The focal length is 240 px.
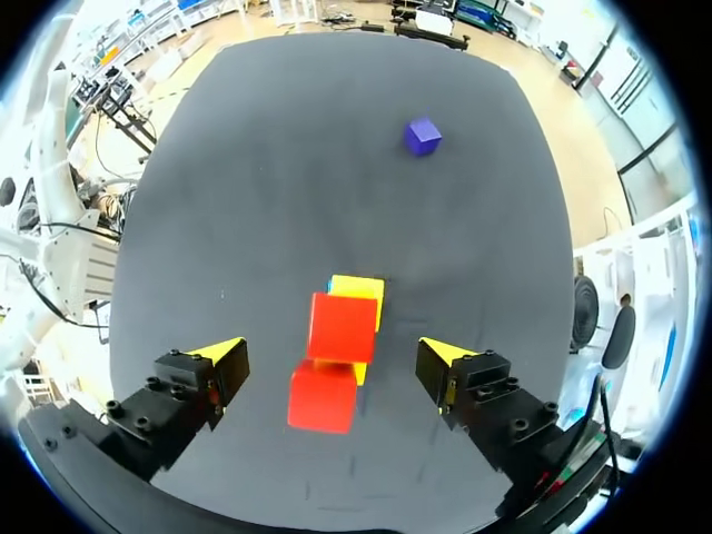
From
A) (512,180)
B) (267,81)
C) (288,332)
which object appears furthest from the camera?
(267,81)

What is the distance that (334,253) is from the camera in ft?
0.753

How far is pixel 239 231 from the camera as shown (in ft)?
0.780

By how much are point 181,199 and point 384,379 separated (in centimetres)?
32.0

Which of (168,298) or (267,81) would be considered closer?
(168,298)

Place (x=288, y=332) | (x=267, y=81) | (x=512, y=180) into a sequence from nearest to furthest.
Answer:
(x=288, y=332)
(x=512, y=180)
(x=267, y=81)

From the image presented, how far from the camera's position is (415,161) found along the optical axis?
0.247m

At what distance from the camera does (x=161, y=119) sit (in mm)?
1345

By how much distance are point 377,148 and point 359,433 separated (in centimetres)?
31.5

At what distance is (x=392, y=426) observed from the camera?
0.629ft

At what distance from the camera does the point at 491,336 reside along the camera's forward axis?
8.07 inches

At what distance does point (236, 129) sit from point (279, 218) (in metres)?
0.162

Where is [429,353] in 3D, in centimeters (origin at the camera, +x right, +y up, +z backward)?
(3.9, -4.1, -9.2)

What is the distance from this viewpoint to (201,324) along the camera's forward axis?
0.718 feet

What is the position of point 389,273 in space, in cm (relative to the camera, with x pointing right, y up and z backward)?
(4.8, -1.4, -22.4)

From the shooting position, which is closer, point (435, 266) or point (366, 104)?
point (435, 266)

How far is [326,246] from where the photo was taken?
23.1 cm

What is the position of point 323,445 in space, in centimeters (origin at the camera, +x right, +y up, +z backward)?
(-1.7, -19.7, -18.9)

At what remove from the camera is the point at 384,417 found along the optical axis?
194 mm

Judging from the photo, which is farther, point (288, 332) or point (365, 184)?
point (365, 184)

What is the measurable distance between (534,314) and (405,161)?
0.797ft

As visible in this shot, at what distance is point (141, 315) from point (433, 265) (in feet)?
1.188

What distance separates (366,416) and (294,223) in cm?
21.2
